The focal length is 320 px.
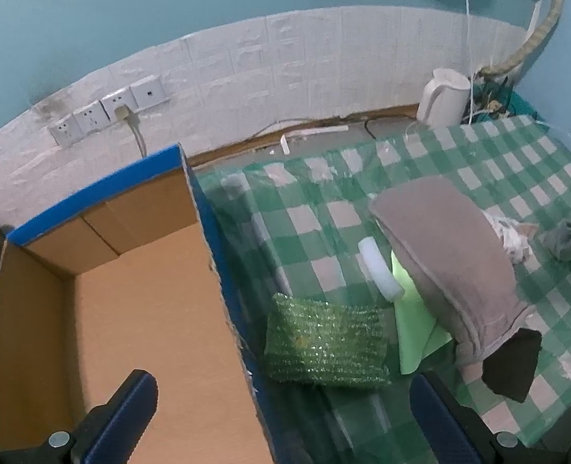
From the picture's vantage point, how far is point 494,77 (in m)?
0.921

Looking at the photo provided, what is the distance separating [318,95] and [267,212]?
692mm

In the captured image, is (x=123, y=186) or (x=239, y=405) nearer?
(x=239, y=405)

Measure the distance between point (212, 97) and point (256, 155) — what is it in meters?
0.233

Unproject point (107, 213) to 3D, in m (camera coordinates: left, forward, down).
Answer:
(0.182, 0.289, -0.025)

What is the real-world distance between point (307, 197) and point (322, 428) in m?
0.240

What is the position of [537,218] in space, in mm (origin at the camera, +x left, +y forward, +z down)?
(-364, 353, -37)

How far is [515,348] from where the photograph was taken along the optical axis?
210mm

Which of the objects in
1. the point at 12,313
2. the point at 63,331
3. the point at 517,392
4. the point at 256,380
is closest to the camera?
the point at 256,380

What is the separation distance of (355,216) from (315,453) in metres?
0.246

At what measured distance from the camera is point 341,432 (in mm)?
213

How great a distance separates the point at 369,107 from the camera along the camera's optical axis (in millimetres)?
981

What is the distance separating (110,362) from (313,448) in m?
0.220

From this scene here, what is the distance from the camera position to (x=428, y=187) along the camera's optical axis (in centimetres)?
31.7

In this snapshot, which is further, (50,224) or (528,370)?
(50,224)

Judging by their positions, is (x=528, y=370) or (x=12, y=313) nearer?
(x=528, y=370)

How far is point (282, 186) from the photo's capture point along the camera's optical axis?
0.362 metres

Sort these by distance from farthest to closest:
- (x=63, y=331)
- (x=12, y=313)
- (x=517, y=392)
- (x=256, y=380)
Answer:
1. (x=63, y=331)
2. (x=12, y=313)
3. (x=517, y=392)
4. (x=256, y=380)

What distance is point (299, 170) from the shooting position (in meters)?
0.371

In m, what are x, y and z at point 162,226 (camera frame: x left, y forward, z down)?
(0.137, 0.336, -0.009)

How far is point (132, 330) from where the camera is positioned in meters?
0.290

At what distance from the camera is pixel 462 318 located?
231 millimetres

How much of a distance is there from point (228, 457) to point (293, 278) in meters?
0.175
